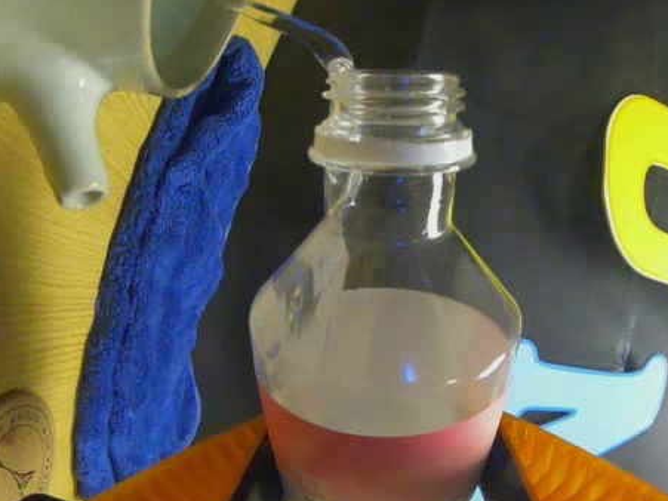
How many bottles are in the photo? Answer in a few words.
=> One bottle
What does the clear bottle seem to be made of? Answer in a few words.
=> Clear plastic
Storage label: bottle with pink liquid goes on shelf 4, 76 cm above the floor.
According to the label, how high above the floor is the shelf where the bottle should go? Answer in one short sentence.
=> The shelf is 76 cm above the floor.
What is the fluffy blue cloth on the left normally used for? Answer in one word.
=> Drying
How far off is the blue towel at (166, 286) from whoever took this picture? (Unit: metres) Answer in JSON.
=> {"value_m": 0.268}
